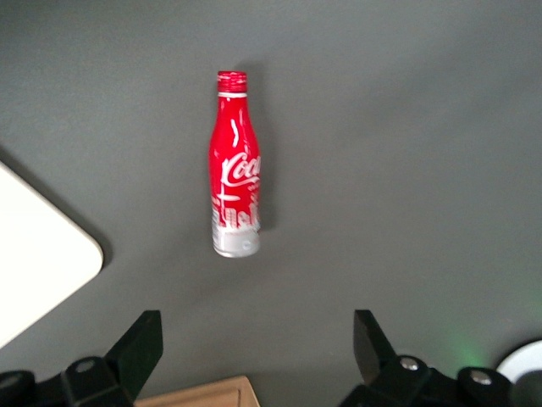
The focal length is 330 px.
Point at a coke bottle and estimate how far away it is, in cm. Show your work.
Position in the image: (235, 189)
Endpoints: (234, 70), (234, 257)
Size in pixels = 257 - 70 = 187 px
Actual size ≈ 18.5 cm
Depth = focal length · actual size / size in pixels = 330 · 18.5 / 187 = 32.6 cm
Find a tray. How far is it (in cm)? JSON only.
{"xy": [34, 263], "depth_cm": 38.2}
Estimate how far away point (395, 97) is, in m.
0.343
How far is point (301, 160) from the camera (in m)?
0.362
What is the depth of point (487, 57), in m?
0.334
